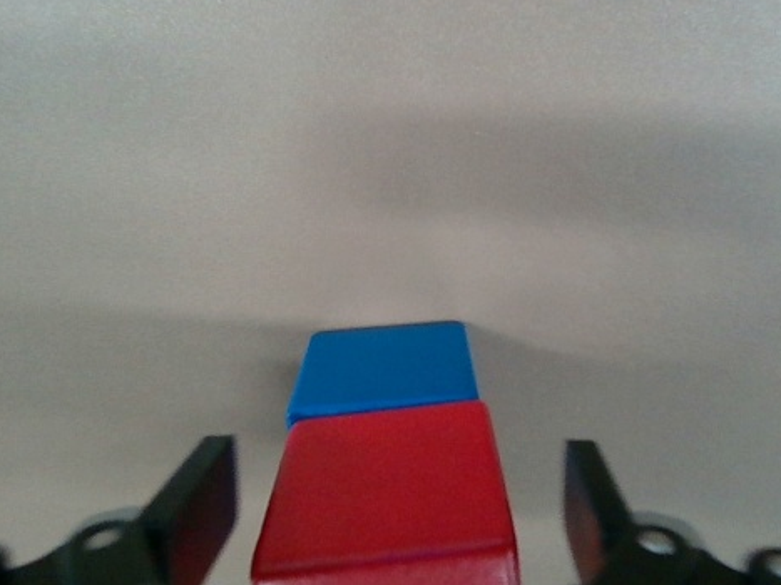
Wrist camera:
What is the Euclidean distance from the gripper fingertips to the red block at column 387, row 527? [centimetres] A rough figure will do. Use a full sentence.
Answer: Distance from the claw tips to the red block at column 387, row 527 is estimated at 4 cm.
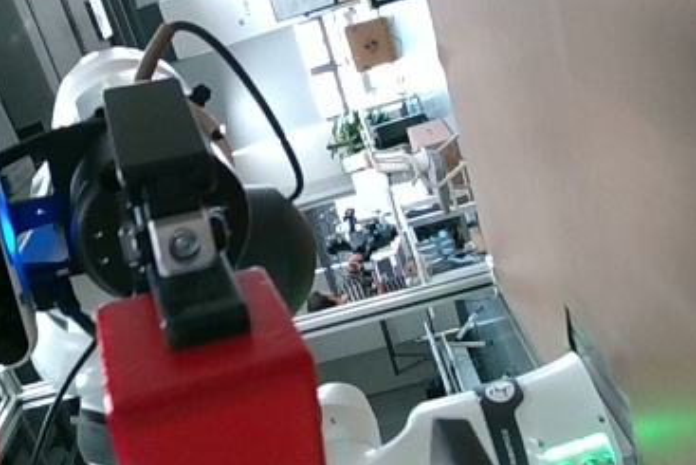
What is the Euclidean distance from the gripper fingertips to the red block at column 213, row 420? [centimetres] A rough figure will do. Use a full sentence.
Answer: Distance from the claw tips to the red block at column 213, row 420 is estimated at 4 cm.
